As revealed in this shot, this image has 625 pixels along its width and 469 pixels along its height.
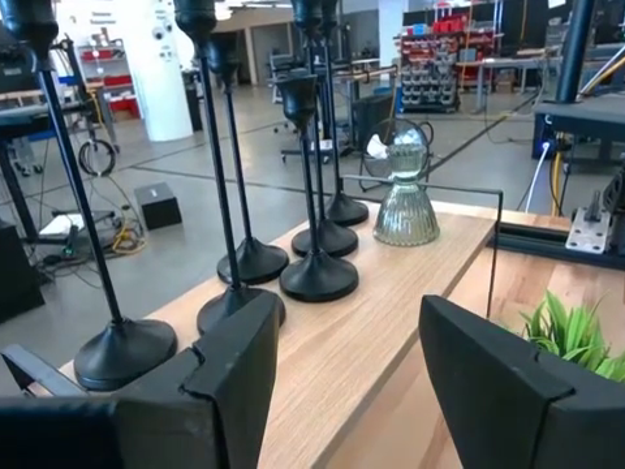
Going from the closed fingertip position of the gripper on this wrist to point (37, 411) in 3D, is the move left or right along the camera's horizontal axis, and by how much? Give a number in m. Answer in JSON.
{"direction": "left", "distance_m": 0.033}

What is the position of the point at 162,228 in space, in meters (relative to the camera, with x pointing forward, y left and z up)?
(3.232, 1.155, 0.045)

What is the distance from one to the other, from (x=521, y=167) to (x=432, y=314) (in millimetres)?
4027

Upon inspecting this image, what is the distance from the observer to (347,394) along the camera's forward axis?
238mm

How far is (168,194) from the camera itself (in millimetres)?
3320

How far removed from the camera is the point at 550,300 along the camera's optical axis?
284 millimetres

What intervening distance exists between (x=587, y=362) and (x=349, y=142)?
419.1cm

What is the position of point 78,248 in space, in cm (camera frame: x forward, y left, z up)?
(292.6, 163.3, -9.5)

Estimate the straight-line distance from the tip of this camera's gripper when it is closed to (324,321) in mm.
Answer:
205

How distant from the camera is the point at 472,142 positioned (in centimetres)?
441.4

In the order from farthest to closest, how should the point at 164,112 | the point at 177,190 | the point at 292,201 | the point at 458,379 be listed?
the point at 164,112, the point at 177,190, the point at 292,201, the point at 458,379

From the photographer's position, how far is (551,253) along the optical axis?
0.645m

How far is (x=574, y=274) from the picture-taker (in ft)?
1.964

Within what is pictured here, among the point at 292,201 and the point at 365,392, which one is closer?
the point at 365,392

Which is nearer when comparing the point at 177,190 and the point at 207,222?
the point at 207,222

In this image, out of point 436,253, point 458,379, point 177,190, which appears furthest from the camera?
point 177,190

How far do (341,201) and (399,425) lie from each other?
0.243 meters

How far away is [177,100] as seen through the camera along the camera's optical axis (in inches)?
227.31

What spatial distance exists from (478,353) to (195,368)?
0.050 meters

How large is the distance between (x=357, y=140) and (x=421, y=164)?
3.921m

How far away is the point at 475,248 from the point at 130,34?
611.2 cm

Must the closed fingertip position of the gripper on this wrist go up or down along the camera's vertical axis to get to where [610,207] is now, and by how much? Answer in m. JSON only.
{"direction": "up", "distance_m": 0.059}

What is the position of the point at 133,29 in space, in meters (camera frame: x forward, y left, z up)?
(5.348, 2.281, 2.612)

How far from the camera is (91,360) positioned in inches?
11.10

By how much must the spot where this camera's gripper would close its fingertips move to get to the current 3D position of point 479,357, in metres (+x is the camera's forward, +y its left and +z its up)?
(-0.034, -0.020, -0.002)

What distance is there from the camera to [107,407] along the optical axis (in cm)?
3.5

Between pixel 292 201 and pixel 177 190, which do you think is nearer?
pixel 292 201
